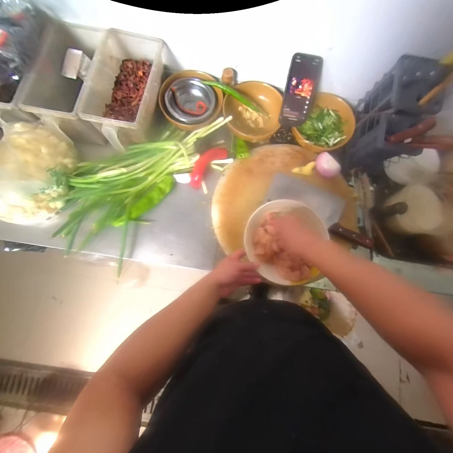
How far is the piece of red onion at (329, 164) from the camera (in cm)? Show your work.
Opposite edges: (318, 154), (338, 174)
Physical span ≈ 8.3 cm
Span in pixels = sqrt((338 - 318)^2 + (174 - 154)^2) = 28 px
Focal length ≈ 200 px
Depth = focal length * physical span / span in pixels = 200 * 8.3 / 28 = 59.3 cm
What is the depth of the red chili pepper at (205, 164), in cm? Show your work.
Opposite edges: (225, 148), (191, 186)
Physical span ≈ 15.8 cm
Span in pixels = sqrt((225 - 191)^2 + (186 - 148)^2) = 51 px
Depth = focal length * physical span / span in pixels = 200 * 15.8 / 51 = 62.0 cm
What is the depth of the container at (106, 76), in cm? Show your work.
Opposite edges: (155, 37), (114, 149)
Physical span ≈ 33.5 cm
Span in pixels = sqrt((155 - 114)^2 + (149 - 37)^2) = 119 px
Depth = focal length * physical span / span in pixels = 200 * 33.5 / 119 = 56.3 cm
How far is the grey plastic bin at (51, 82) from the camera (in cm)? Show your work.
Opposite edges: (71, 24), (71, 139)
Physical span ≈ 33.1 cm
Span in pixels = 139 - 24 = 115 px
Depth = focal length * physical span / span in pixels = 200 * 33.1 / 115 = 57.6 cm
